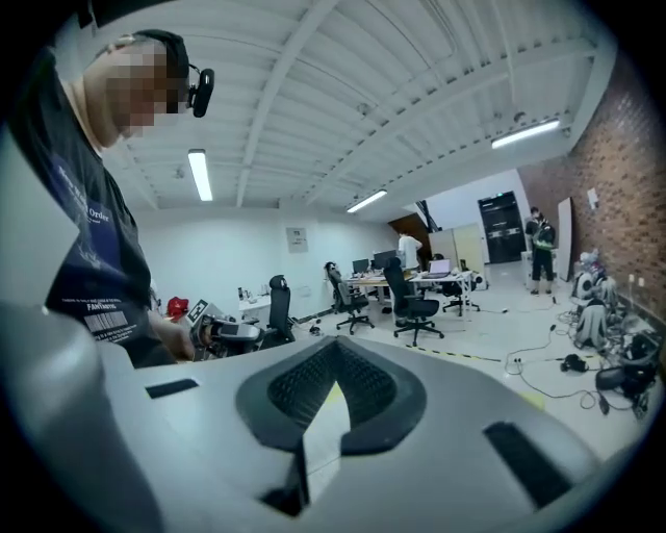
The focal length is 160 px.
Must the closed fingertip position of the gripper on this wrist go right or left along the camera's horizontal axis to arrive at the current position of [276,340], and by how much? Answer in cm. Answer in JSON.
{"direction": "left", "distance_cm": 59.9}

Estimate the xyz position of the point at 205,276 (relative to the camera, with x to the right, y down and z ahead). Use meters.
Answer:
(-2.378, 0.263, 2.417)

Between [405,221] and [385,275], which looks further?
[405,221]

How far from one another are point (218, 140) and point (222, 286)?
2407 mm

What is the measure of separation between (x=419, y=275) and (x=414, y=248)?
4.333ft

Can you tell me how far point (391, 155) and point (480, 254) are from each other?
13.534ft

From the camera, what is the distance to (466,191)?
5.305 metres

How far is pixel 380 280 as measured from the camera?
8.749 feet

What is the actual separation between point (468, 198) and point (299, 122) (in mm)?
7492

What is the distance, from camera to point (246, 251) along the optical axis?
9.515ft

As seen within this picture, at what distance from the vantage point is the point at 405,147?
2.081 meters

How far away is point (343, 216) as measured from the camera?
4440 mm

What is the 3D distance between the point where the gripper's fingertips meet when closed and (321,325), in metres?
3.097

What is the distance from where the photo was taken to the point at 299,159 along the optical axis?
7.167 ft

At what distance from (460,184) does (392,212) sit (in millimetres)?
2152

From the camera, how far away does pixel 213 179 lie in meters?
2.089

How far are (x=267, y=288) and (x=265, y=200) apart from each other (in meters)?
1.992

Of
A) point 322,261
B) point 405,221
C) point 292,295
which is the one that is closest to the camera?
point 292,295

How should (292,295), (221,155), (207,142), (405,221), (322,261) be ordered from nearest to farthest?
(207,142)
(221,155)
(292,295)
(322,261)
(405,221)

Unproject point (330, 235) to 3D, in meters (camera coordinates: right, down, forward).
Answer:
(-0.103, -0.687, 4.033)

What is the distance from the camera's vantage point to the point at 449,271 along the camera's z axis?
1.942m

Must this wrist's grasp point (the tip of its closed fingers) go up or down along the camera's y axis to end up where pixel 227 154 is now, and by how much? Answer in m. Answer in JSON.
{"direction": "up", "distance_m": 1.545}

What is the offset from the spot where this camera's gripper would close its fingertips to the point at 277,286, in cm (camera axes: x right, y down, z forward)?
(-61.6, 21.6, 153.9)

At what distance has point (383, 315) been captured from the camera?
9.355ft

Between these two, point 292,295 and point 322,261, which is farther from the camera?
point 322,261

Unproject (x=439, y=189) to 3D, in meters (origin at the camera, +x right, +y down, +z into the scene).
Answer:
(2.384, -1.636, 2.984)
